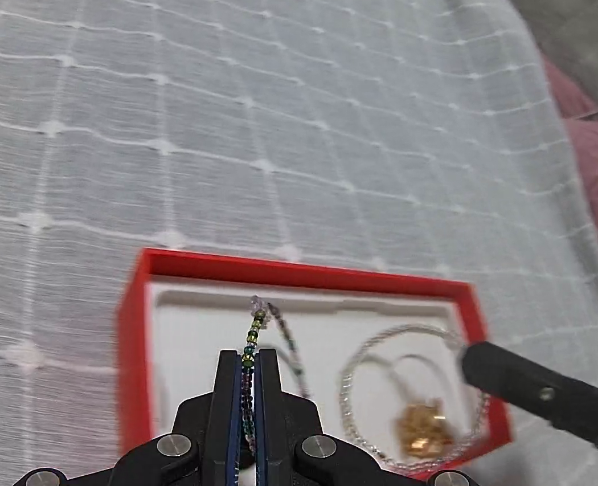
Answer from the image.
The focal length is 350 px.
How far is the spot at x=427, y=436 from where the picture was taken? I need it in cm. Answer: 16.9 centimetres
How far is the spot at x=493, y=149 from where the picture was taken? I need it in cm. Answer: 54.4 centimetres
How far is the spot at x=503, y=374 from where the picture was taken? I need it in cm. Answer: 14.4 centimetres
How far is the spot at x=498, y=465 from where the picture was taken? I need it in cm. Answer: 23.7 centimetres
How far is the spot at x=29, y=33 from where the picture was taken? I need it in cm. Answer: 24.4 centimetres
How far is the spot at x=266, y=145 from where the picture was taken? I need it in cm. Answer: 30.0 centimetres
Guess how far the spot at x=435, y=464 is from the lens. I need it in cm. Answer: 15.5 centimetres
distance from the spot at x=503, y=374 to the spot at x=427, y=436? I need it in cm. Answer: 4.9 centimetres
